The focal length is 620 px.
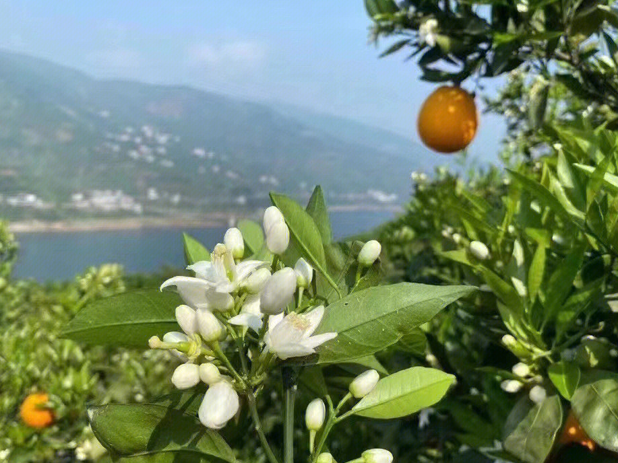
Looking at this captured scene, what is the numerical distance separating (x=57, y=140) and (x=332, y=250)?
18.9 m

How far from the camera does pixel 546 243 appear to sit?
2.17 feet

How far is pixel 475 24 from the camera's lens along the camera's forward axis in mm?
1020

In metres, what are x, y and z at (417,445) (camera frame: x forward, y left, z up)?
(0.88, -0.15, -0.30)

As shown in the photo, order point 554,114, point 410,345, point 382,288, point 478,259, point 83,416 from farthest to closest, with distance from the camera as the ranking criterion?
1. point 554,114
2. point 83,416
3. point 478,259
4. point 410,345
5. point 382,288

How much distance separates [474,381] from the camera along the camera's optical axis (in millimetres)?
821

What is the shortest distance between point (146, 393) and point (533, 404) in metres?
0.80

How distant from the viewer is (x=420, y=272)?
1378mm

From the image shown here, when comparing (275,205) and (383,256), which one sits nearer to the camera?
(275,205)

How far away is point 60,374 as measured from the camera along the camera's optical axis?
1.14m

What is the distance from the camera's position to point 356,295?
1.23 feet

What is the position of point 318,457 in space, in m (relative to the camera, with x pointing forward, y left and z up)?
(0.35, -0.01, -0.13)

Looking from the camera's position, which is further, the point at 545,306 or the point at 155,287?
the point at 545,306

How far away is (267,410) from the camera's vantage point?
1.47 metres

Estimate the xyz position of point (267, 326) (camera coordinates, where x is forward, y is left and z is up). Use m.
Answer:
(0.36, 0.02, -0.06)

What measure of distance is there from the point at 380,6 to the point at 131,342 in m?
1.05

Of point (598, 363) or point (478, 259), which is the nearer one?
point (598, 363)

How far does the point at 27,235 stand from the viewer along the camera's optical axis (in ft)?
39.7

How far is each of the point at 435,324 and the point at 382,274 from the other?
76 centimetres

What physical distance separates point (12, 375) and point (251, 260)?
1.02 m

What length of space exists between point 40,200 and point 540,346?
1447 centimetres

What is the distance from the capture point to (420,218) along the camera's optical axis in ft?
5.78

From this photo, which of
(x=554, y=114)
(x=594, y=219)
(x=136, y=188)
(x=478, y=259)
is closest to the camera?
(x=594, y=219)
